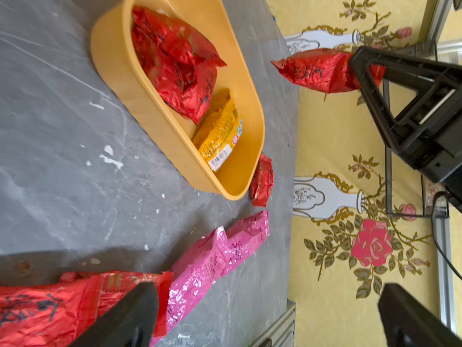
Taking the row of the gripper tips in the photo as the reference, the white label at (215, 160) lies above it.
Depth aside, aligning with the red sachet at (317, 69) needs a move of 4 cm right and 6 cm up.
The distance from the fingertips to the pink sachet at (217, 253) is 24 cm.
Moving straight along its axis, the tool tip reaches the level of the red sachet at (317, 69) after 15 cm.
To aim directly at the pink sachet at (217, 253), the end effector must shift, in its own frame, down.
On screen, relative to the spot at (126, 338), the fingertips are higher.
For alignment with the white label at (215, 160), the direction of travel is left.
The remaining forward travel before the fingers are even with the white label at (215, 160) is 25 cm.
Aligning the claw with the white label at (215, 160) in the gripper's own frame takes 7 cm left and 7 cm down.
